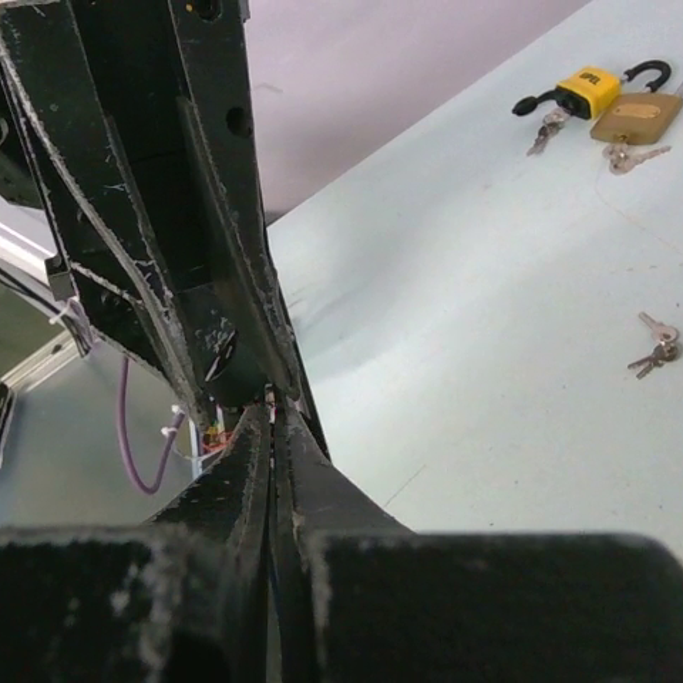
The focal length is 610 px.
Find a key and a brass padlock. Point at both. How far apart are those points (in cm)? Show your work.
Key: at (668, 352), depth ~ 40.8 cm
Brass padlock: at (642, 113), depth ~ 51.5 cm
Offset across the image ~ 20.7 cm
Depth offset = 51.5 - 40.8 = 10.7 cm
Total distance = sqrt(offset across the image**2 + depth offset**2) = sqrt(20.7**2 + 10.7**2) = 23.3 cm
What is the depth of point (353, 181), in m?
0.733
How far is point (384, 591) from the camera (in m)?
0.032
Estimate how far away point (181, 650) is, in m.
0.031
